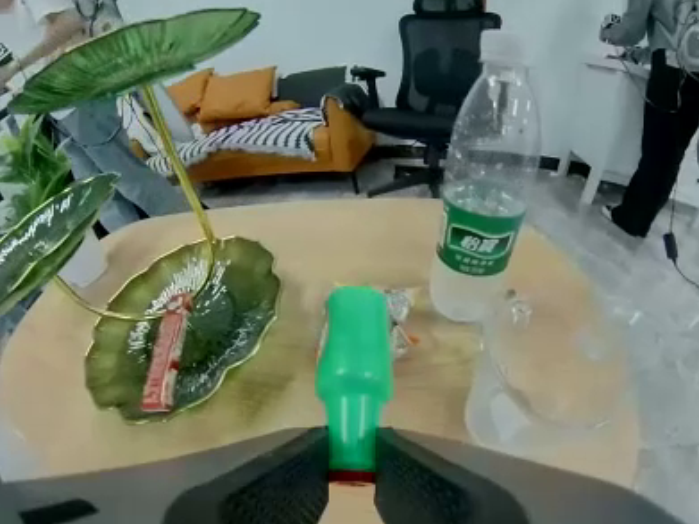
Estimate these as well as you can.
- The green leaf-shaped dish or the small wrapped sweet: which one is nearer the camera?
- the small wrapped sweet
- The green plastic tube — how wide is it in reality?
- about 34 mm
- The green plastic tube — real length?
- about 90 mm
